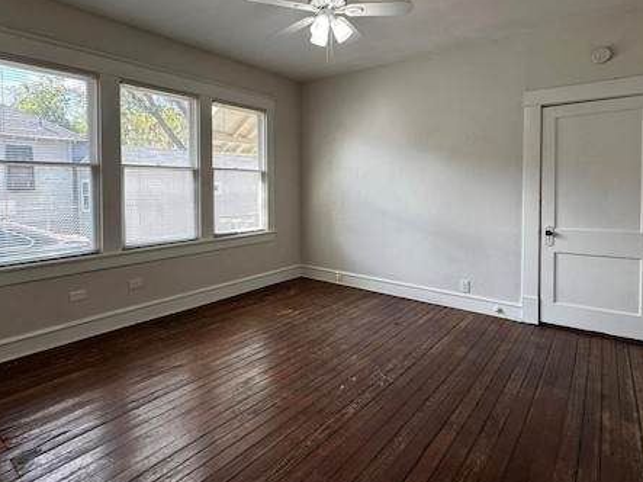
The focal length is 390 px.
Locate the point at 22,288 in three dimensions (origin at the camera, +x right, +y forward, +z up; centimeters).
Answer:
(-236, 304, -36)

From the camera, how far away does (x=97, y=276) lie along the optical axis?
3494 millimetres

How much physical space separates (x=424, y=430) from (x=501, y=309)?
88.3 inches

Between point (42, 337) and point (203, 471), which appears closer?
point (203, 471)

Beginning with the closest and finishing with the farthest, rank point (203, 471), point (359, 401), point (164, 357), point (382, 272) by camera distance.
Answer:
point (203, 471) < point (359, 401) < point (164, 357) < point (382, 272)

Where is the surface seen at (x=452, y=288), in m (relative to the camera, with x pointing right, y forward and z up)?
(1.46, 4.44, -0.50)

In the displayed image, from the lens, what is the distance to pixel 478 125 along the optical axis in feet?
13.2

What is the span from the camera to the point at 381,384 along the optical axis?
2.81 metres

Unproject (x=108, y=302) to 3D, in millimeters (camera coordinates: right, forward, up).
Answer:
(-1981, 3604, -553)

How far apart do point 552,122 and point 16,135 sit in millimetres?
4640

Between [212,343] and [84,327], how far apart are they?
115 centimetres

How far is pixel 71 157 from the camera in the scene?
3213 mm

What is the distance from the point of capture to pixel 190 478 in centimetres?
192

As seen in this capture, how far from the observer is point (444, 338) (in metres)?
3.59

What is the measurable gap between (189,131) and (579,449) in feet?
13.5

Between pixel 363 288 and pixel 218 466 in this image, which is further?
pixel 363 288

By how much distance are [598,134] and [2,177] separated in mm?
4989

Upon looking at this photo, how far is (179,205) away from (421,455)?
10.6ft

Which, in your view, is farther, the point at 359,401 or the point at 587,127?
the point at 587,127

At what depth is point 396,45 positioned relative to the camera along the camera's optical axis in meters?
3.94

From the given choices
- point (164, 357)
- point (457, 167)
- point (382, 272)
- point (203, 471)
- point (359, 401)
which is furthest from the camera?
point (382, 272)

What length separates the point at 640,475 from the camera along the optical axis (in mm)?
2000

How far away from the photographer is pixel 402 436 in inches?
89.2
